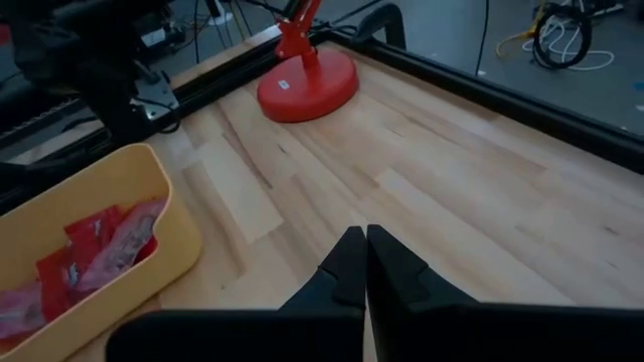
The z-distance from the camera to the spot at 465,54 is 199 cm.
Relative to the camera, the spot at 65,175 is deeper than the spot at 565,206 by 22 cm.
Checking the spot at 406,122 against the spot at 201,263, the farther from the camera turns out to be the spot at 406,122.
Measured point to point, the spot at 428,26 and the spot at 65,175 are 247 cm apart.
